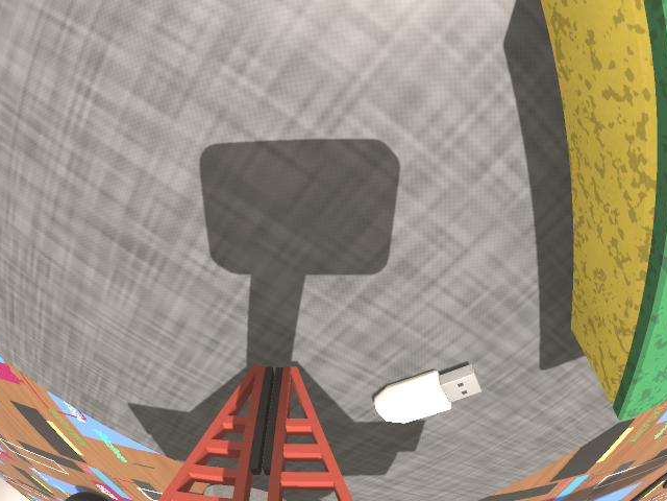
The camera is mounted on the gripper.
Q: Distance of the spot at pixel x=595, y=494 from the lens, in inches? Reply in plain English.
A: In this image, the depth of the spot at pixel x=595, y=494 is roughly 8.8 inches.
Q: Need depth of the USB stick at x=425, y=395 from the camera. I need it in inches. Reply in plain English.
A: The depth at the USB stick at x=425, y=395 is 4.5 inches.
Q: The spot at pixel x=463, y=351 — depth, in inches? Reply in plain English.
A: Measured from the camera, the spot at pixel x=463, y=351 is 4.5 inches away.
Q: How far does the spot at pixel x=461, y=133 lie from the point of view of this shot, in inches? Reply in plain English.
A: Along the camera's viewing axis, the spot at pixel x=461, y=133 is 3.1 inches out.
Q: Tell me the distance between the USB stick at x=425, y=395 and the spot at pixel x=405, y=306. I need it in inches. Reply in plain English.
A: The vector from the USB stick at x=425, y=395 to the spot at pixel x=405, y=306 has a length of 1.3 inches.
Q: Depth of the spot at pixel x=411, y=490 from the viewer, in inches? Reply in plain English.
A: The estimated depth of the spot at pixel x=411, y=490 from the camera is 7.1 inches.
Q: depth from camera for the spot at pixel x=43, y=404
I need it in inches. Reply in plain English.
A: The estimated depth of the spot at pixel x=43, y=404 from the camera is 6.6 inches.
